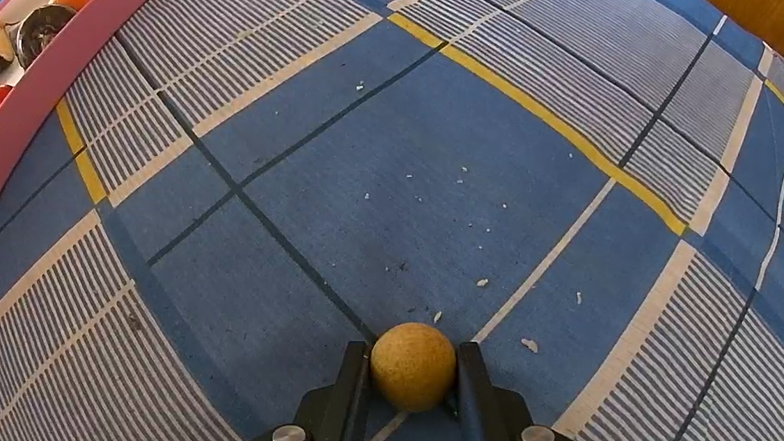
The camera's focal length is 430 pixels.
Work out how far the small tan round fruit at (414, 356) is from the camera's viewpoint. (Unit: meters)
0.108 m.

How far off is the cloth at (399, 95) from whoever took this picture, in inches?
6.6 in.

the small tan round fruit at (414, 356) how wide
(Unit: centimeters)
2.3 cm.

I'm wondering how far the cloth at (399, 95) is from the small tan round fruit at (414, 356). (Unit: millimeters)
107 mm.

